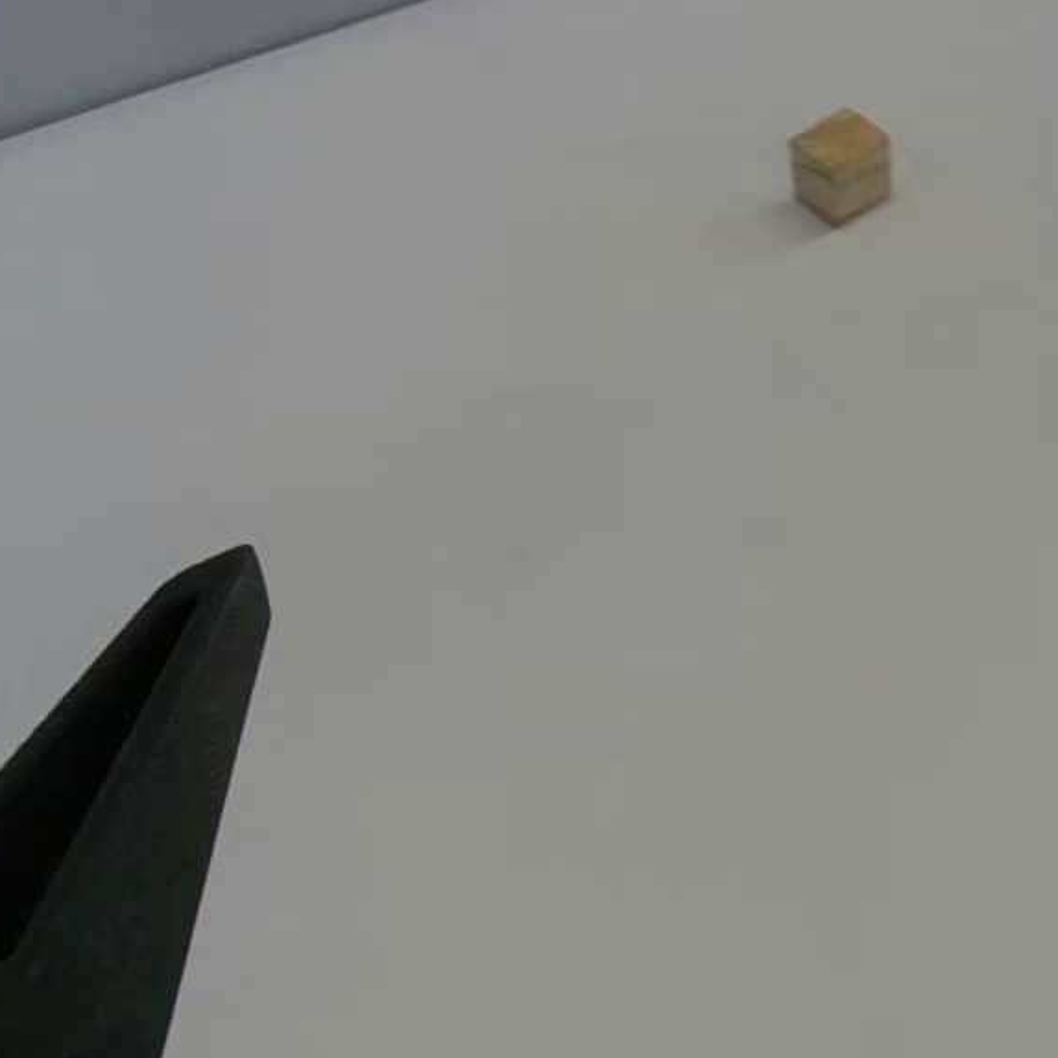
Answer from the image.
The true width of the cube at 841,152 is 0.035 metres.
